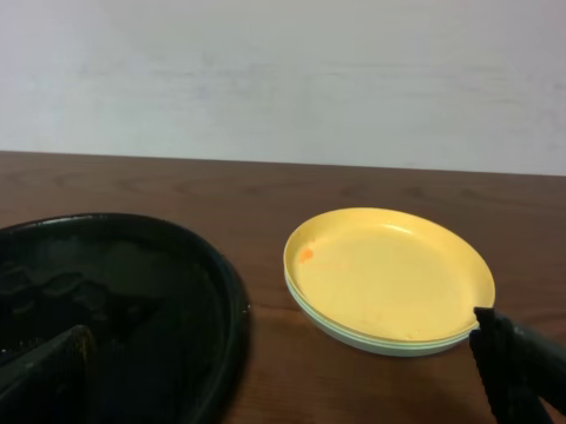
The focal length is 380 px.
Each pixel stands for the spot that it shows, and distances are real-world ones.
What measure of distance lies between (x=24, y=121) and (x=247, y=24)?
1.401ft

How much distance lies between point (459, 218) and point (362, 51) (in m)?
0.26

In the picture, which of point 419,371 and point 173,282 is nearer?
point 419,371

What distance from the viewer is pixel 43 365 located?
0.07 metres

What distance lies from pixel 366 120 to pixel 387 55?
0.10m

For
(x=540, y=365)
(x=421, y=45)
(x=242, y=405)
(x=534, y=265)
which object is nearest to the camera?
(x=540, y=365)

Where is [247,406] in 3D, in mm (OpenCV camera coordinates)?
(-25, 134, 262)

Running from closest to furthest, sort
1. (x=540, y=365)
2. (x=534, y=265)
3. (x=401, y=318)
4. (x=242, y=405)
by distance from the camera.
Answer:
1. (x=540, y=365)
2. (x=242, y=405)
3. (x=401, y=318)
4. (x=534, y=265)

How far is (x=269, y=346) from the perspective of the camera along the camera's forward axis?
1.008 feet

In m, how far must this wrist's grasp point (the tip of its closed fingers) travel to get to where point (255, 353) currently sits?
0.22

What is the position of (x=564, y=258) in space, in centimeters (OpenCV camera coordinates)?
(29.9, 4.9, 41.0)

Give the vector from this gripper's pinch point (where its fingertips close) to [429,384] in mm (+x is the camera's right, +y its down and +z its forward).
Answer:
(108, 90, 183)

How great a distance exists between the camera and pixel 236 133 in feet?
1.99

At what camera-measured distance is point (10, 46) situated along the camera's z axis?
1.899 ft

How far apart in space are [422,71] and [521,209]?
0.753 ft

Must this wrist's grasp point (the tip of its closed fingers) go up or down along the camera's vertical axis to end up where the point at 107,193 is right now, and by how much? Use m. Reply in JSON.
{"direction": "up", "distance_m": 0.061}

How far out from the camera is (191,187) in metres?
0.55

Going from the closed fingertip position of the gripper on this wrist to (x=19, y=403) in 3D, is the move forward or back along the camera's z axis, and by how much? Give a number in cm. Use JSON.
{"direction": "back", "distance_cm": 2.7}

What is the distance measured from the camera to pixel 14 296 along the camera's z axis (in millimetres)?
351

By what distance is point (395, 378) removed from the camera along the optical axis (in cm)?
28.2

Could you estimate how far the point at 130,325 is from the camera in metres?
0.32

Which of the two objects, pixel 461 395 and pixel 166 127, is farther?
pixel 166 127

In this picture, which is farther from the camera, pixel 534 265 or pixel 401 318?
pixel 534 265

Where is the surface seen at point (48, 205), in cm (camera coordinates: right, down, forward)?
(-31.7, -0.9, 50.8)

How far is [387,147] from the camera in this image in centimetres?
60.4

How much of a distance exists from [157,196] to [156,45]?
0.22 metres

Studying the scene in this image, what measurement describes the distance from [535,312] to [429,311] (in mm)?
97
